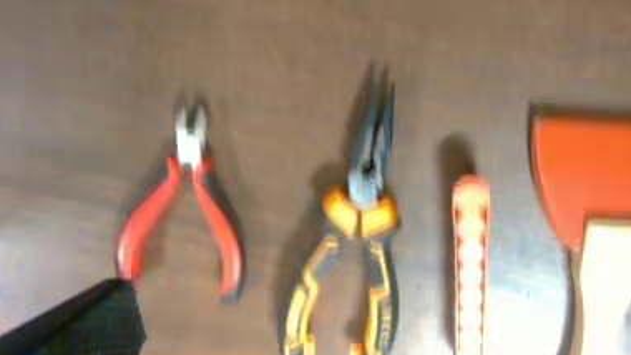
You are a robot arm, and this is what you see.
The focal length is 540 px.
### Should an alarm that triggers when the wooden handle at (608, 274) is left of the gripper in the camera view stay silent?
yes

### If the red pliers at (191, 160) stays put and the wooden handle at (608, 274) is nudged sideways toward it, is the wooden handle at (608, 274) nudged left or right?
left

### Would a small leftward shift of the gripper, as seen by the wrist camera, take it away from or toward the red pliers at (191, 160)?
toward

